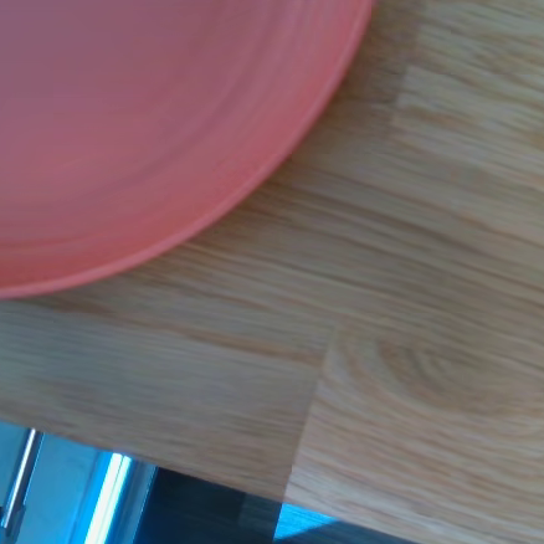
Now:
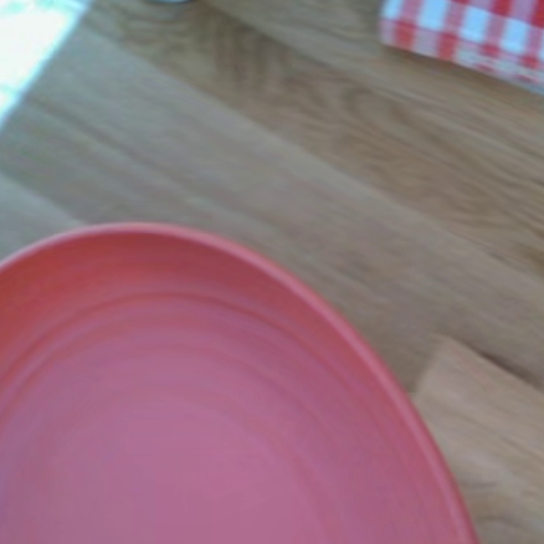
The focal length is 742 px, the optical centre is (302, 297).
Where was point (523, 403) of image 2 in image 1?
out of view
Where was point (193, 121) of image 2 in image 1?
out of view
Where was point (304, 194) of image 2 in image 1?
out of view
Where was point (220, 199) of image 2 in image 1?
out of view
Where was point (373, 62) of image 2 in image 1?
out of view
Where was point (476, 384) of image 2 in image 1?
out of view
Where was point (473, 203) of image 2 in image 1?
out of view
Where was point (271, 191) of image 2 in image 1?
out of view
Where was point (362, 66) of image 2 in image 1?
out of view
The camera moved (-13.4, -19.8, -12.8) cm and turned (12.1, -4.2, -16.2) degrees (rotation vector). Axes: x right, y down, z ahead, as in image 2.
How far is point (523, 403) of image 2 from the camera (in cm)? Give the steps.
Same point in image 1: out of view, so can't triangulate
Depth by eye: about 35.7 cm
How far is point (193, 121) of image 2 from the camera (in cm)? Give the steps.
Same point in image 1: out of view, so can't triangulate
Depth by eye: about 39.5 cm
